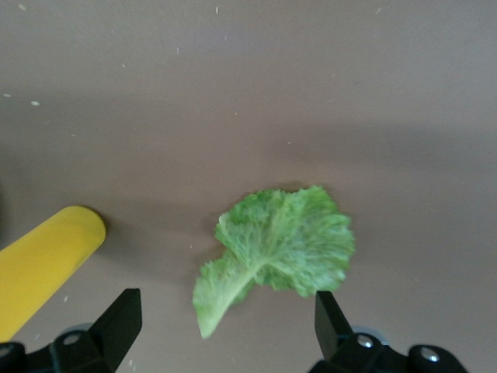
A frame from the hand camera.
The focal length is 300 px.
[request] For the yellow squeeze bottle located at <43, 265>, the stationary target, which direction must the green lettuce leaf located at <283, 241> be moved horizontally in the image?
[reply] left
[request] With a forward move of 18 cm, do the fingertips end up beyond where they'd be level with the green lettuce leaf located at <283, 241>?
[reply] yes
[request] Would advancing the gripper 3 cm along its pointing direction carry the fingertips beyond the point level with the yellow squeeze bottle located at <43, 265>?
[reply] no
